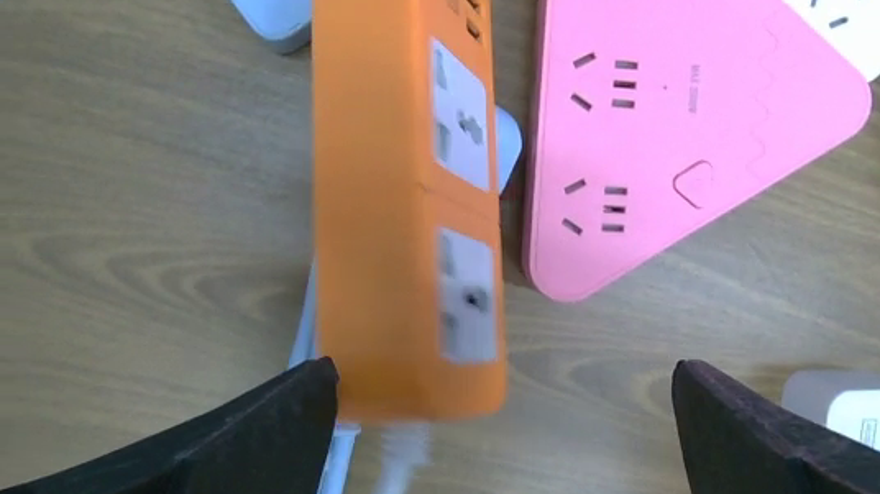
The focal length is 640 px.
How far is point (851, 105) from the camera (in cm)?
21.9
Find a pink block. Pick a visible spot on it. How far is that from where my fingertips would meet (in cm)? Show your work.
Where the fingertips would meet: pixel (504, 371), depth ≈ 14.9 cm
Pink block: pixel (687, 91), depth ≈ 21.4 cm
Ahead = object depth - fingertip depth = 21.4 - 14.9 = 6.5 cm
Right of the fingertips ≈ 5.8 cm
Down from the fingertips ≈ -8.7 cm
Total distance = sqrt(ahead^2 + right^2 + down^2) = sqrt(6.5^2 + 5.8^2 + (-8.7)^2) = 12.3 cm
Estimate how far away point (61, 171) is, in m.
0.210
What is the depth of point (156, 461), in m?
0.088
